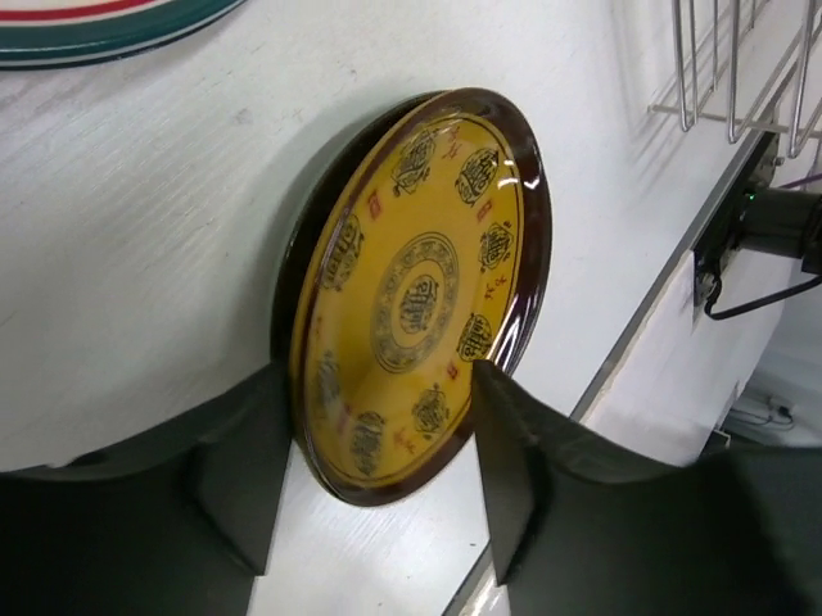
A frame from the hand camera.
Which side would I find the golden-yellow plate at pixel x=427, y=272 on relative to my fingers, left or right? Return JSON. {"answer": "right"}
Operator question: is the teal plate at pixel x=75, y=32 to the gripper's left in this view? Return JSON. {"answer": true}
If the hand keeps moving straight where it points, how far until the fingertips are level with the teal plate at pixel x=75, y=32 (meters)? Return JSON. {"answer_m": 0.011}
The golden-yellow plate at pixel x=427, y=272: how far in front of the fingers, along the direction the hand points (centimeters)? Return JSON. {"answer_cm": 5.0}
